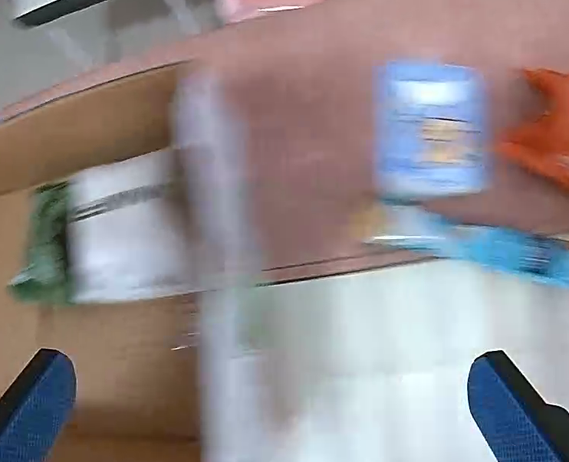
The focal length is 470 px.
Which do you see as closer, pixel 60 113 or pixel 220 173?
pixel 220 173

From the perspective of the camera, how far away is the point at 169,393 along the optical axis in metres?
0.35

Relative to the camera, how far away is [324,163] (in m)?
0.37

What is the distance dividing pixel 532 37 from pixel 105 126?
372 millimetres

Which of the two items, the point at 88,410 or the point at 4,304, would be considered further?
the point at 4,304

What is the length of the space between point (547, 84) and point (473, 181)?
0.347ft

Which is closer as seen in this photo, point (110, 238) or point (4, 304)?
point (110, 238)

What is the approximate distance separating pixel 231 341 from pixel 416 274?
0.508ft

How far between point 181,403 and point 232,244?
152 millimetres

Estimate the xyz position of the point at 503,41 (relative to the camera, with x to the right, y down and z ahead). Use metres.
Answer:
(0.191, -0.162, 0.355)

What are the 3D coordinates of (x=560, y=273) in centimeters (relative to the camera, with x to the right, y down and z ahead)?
(19.3, 3.1, 29.0)

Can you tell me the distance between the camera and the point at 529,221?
1.060ft

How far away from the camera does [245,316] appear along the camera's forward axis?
0.955 ft

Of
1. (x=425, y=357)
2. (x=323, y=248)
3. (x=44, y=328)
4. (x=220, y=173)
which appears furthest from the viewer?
(x=44, y=328)

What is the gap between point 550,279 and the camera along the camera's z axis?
0.953ft

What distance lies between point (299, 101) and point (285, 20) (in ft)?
0.29

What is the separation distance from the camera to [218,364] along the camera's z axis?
24.1 cm

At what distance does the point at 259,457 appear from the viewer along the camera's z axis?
33.4cm

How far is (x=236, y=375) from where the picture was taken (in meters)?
0.25

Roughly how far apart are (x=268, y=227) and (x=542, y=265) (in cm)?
20.8

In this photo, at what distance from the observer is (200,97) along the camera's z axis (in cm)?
27.7

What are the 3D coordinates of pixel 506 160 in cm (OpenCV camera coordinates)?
(17.3, -5.4, 33.6)

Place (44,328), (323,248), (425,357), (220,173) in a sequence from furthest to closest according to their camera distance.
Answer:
(44,328) → (323,248) → (425,357) → (220,173)
